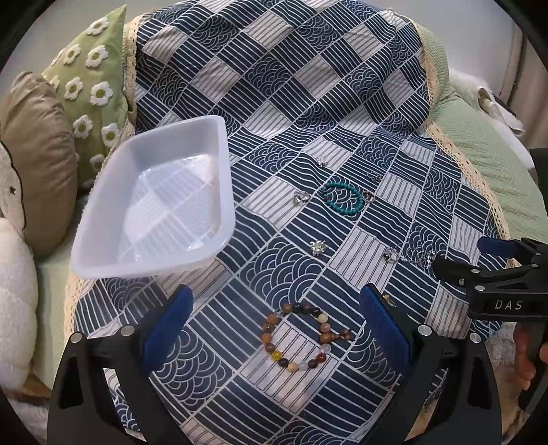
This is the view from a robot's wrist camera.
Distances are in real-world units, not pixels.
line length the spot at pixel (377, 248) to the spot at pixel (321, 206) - 9.4 centimeters.
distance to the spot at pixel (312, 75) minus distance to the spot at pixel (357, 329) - 15.2 centimeters.
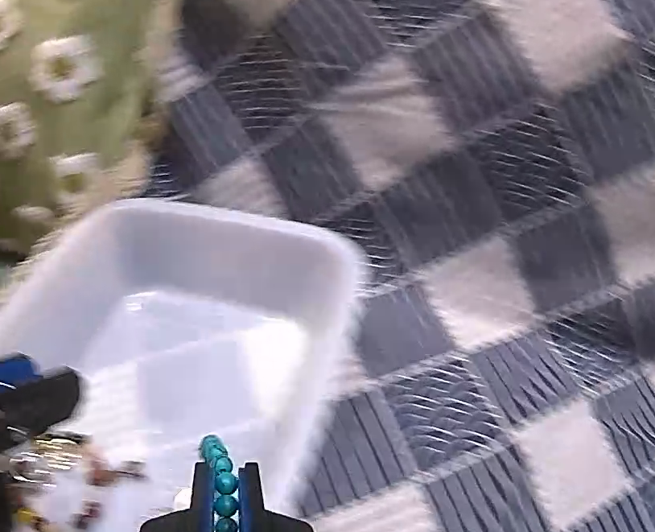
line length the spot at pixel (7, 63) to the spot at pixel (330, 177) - 25.6 centimeters.
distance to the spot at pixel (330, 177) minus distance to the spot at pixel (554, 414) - 6.4 centimeters.
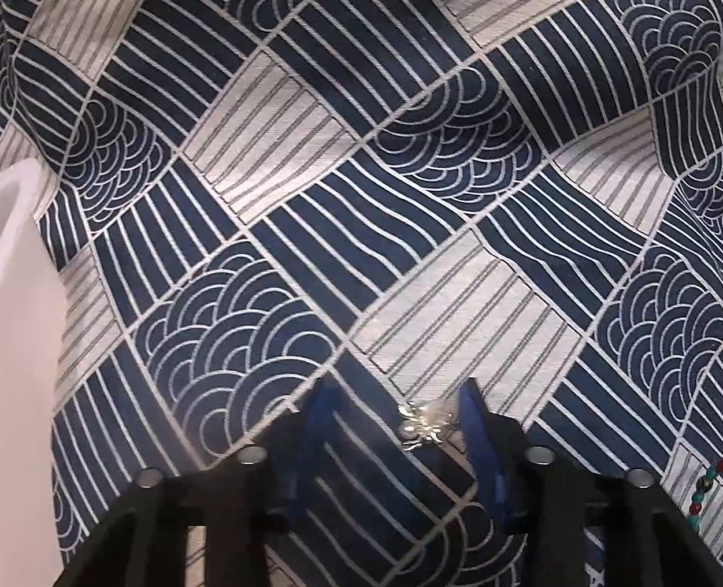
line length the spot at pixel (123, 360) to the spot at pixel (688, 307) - 27.4 centimeters.
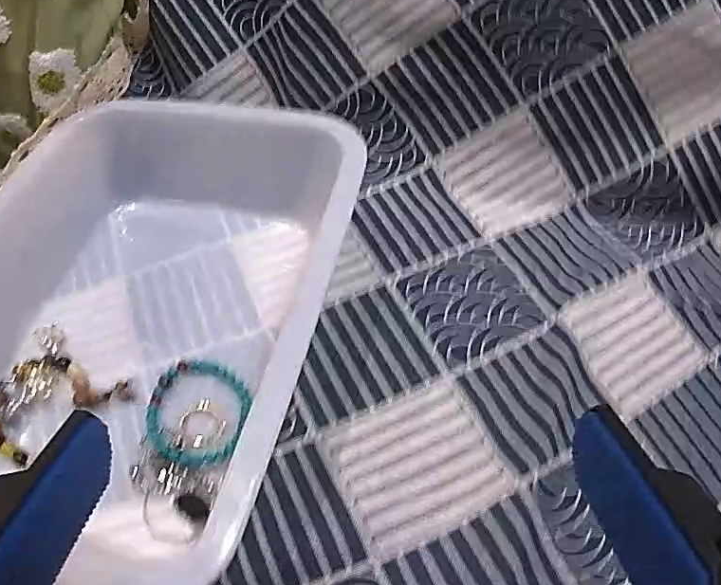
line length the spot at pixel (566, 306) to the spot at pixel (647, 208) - 10.3 centimeters.
